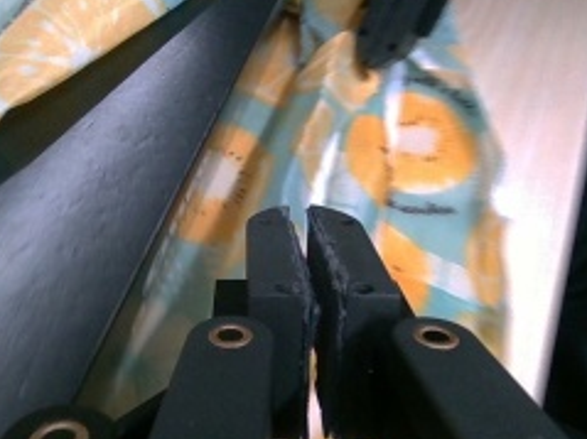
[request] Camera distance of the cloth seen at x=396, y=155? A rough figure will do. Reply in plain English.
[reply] Seen from the camera, the cloth seen at x=396, y=155 lies at a depth of 204 mm.
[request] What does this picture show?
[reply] My black gripper fingers are above a shiny, wrinkled blue-green material with an orange fruit-like print, lying on a pale wood-look surface with other dark parts nearby.
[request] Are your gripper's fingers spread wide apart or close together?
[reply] They are close together, with only a narrow gap between the tips.
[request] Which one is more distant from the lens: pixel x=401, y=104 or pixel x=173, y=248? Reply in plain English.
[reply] Measured from the camera, the farther of pixel x=401, y=104 and pixel x=173, y=248 is pixel x=401, y=104.
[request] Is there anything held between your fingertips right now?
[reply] No object can be seen held between my fingertips.
